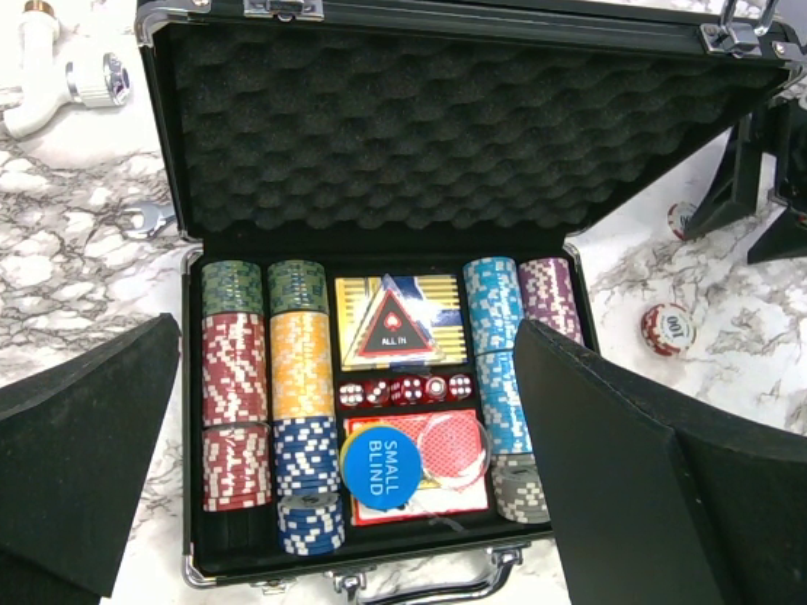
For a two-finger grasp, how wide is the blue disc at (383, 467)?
5 cm or so.
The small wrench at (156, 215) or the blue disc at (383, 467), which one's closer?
The nearer one is the blue disc.
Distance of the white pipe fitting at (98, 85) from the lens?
Roughly 41 cm.
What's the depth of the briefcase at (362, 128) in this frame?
It's roughly 29 cm from the lens.
